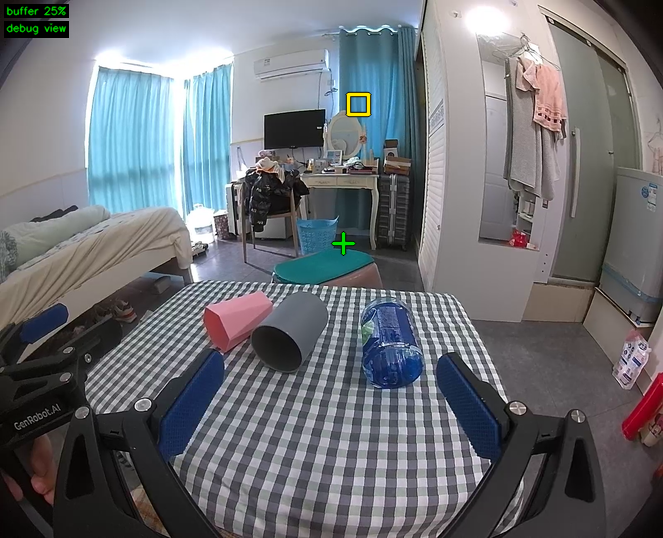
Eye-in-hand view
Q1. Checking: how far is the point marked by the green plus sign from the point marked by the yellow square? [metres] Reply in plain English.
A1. 1.56 m

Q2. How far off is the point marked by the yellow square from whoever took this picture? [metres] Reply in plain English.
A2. I'd say 2.29 m.

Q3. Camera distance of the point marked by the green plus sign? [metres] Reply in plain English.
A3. The point marked by the green plus sign sits about 2.56 m away.

